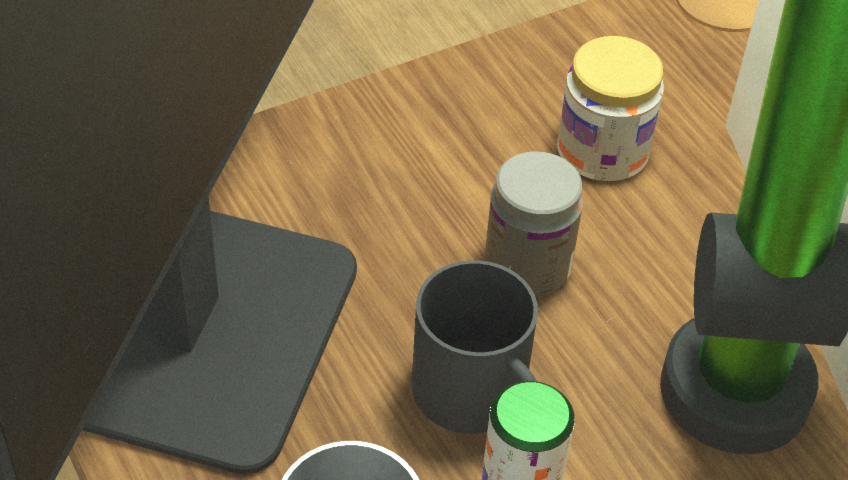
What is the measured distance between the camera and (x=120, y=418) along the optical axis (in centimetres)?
107.4

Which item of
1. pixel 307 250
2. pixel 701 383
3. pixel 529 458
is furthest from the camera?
pixel 307 250

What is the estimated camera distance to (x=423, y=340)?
3.414 feet

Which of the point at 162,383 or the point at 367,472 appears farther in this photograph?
the point at 162,383

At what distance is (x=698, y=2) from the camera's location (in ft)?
4.623

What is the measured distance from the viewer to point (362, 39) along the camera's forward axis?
7.787ft

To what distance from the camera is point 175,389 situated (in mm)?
1092

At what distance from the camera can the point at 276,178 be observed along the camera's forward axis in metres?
1.246

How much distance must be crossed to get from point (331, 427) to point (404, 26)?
1.394 meters

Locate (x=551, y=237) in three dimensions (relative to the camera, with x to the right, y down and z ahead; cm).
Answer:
(9.4, -0.2, 111.8)

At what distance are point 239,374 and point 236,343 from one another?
0.029 meters

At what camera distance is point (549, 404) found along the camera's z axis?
94.5 centimetres

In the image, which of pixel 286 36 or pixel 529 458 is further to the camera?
pixel 286 36

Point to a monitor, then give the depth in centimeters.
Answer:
(134, 206), 89.7 centimeters

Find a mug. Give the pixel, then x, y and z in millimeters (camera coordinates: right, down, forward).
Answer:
(470, 323), at (35, 62, 1124)

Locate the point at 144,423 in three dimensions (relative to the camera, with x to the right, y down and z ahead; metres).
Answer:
(-0.198, 0.130, 1.072)

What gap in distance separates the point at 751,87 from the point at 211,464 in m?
0.535

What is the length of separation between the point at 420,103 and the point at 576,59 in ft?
0.540

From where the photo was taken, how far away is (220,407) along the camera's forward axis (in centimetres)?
108.3
